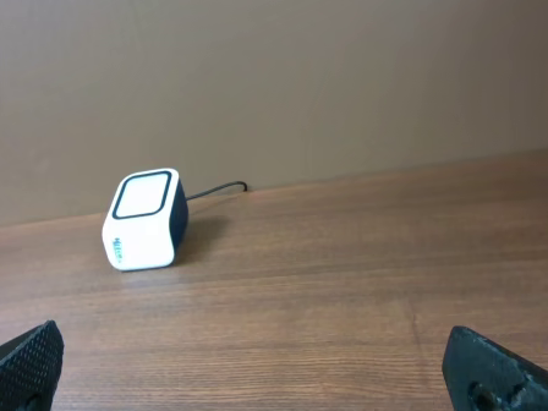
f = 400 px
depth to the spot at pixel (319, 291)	39.9 centimeters
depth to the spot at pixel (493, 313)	33.5 centimeters
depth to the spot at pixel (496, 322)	32.7 centimeters
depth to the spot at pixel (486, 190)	51.6 centimeters
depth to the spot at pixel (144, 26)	54.0 centimeters
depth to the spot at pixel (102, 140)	62.7 centimeters
